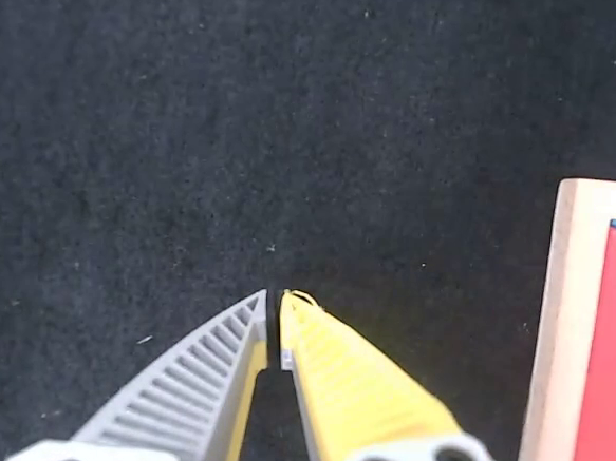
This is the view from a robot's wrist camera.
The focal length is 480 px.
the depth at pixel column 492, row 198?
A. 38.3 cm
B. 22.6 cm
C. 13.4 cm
C. 13.4 cm
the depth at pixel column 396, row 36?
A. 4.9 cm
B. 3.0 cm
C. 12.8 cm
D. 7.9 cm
C. 12.8 cm
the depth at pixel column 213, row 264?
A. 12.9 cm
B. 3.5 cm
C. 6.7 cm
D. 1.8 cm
A. 12.9 cm
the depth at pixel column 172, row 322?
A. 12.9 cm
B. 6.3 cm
A. 12.9 cm
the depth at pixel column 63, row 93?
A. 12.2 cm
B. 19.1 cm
A. 12.2 cm
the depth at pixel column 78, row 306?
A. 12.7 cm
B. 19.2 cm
A. 12.7 cm
